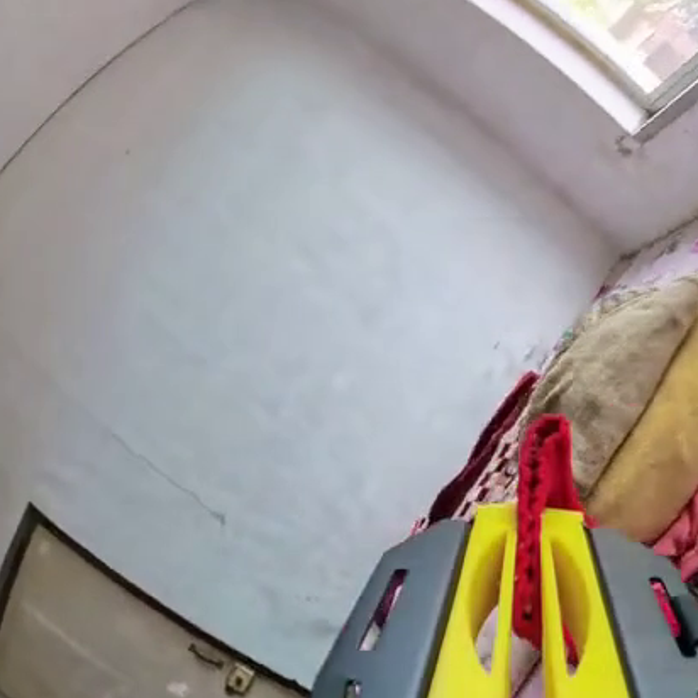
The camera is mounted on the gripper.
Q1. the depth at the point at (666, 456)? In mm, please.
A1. 558 mm.

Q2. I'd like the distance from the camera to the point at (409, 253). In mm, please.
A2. 2397 mm.

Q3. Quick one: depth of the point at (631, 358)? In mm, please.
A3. 625 mm.

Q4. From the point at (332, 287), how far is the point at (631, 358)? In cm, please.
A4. 180 cm.

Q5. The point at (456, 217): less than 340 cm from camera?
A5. Yes.

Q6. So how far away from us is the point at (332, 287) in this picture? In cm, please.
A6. 233 cm.

